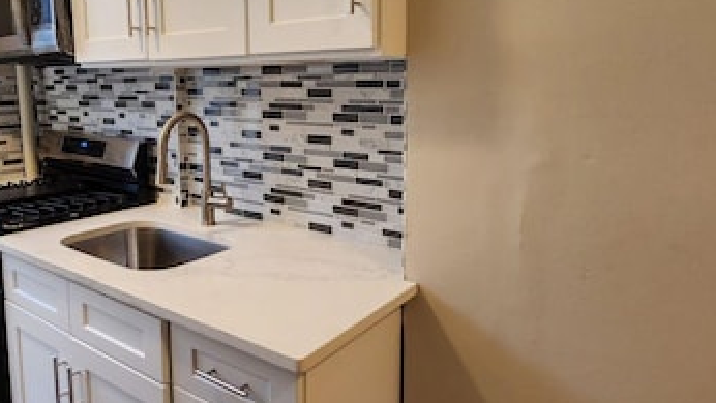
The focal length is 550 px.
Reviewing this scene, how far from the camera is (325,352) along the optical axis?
40.0 inches

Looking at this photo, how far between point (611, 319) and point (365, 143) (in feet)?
2.43

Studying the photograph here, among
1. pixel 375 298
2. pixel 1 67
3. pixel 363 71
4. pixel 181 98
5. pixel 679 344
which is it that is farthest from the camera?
pixel 1 67

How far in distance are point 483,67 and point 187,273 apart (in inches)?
32.6

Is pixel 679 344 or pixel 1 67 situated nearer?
pixel 679 344

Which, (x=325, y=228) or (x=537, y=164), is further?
(x=325, y=228)

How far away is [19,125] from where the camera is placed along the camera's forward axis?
2437 mm

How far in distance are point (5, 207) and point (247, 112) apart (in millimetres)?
940

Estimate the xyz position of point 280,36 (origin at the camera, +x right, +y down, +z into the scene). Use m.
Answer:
(-0.18, -0.38, 1.20)

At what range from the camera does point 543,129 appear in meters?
1.07

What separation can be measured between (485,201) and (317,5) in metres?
0.54

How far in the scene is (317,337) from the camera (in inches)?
40.4

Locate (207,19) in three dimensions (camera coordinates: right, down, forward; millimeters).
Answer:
(-386, -467, 1332)

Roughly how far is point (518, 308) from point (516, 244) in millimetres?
129

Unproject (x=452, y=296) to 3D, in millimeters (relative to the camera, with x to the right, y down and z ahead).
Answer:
(193, 200, 1233)

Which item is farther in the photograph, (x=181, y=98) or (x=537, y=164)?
(x=181, y=98)

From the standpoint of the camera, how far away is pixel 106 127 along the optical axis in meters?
2.22

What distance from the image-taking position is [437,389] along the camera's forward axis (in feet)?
4.21

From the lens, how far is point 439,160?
1191 mm

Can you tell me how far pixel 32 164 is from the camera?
8.03 feet

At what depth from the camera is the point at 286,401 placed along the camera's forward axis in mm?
999

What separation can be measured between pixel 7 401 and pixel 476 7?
5.93ft

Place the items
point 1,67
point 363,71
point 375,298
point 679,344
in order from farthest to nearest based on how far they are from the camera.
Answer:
1. point 1,67
2. point 363,71
3. point 375,298
4. point 679,344
